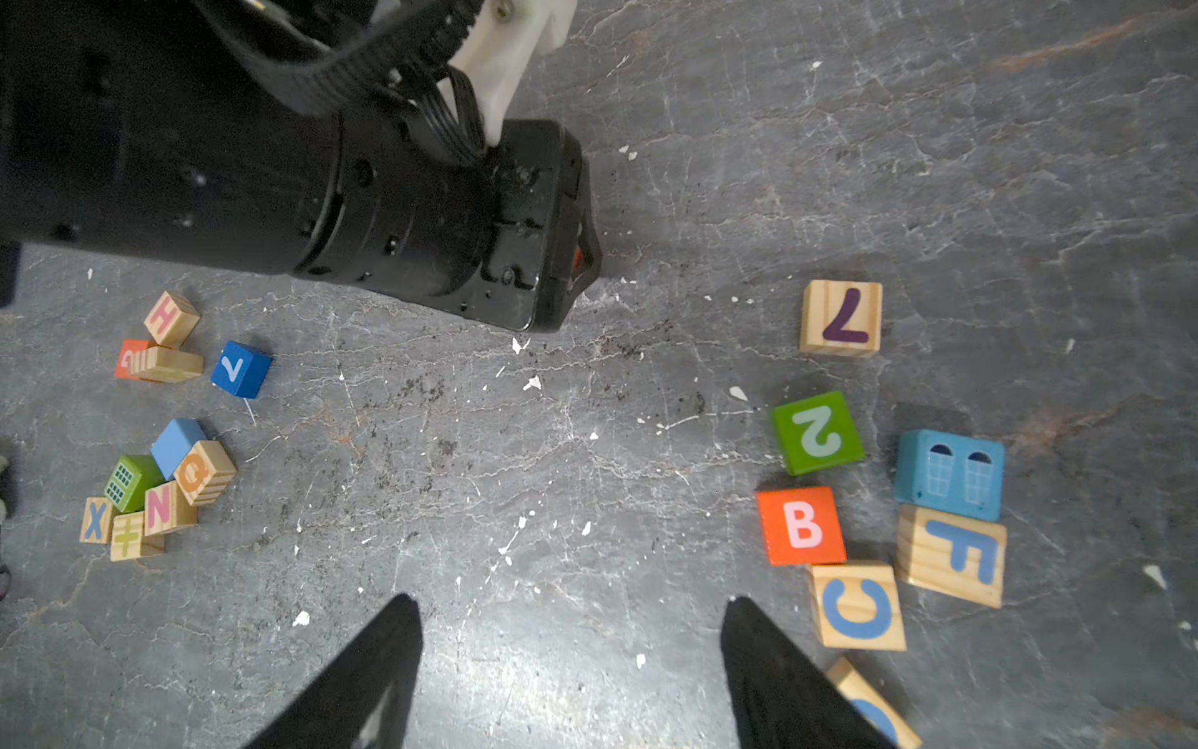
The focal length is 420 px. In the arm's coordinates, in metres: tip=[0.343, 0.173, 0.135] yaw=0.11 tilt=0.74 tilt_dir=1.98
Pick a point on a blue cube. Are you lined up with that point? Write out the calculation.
Blue cube: pixel (950, 469)
Where the gripper would land, going straight down: (644, 542)
Gap right in the image ≈ 0.126 m
Gap up in the image ≈ 0.033 m
Image right, in the arm's axes = (cos(yaw), sin(yaw)) = (cos(0.11), sin(0.11)) = (0.994, 0.110)
Image up, in the arm's axes = (-sin(yaw), cos(yaw)) = (-0.110, 0.994)
Move = gap right × image right + gap up × image up = 0.126 × (0.994, 0.110) + 0.033 × (-0.110, 0.994) = (0.122, 0.047) m
Target = tip + move = (0.343, 0.173) + (0.122, 0.047) = (0.465, 0.220) m
Distance to move = √(0.122² + 0.047²) = 0.131 m
Lined up (within 0.02 m)? 0.131 ≥ 0.02, so no
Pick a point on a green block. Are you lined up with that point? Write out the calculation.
Green block: pixel (813, 425)
Where the gripper would land, going straight down: (644, 542)
Gap right in the image ≈ 0.079 m
Gap up in the image ≈ 0.052 m
Image right, in the arm's axes = (cos(yaw), sin(yaw)) = (cos(0.11), sin(0.11)) = (0.994, 0.110)
Image up, in the arm's axes = (-sin(yaw), cos(yaw)) = (-0.110, 0.994)
Move = gap right × image right + gap up × image up = 0.079 × (0.994, 0.110) + 0.052 × (-0.110, 0.994) = (0.073, 0.060) m
Target = tip + move = (0.343, 0.173) + (0.073, 0.060) = (0.416, 0.233) m
Distance to move = √(0.073² + 0.060²) = 0.094 m
Lined up (within 0.02 m)? 0.094 ≥ 0.02, so no
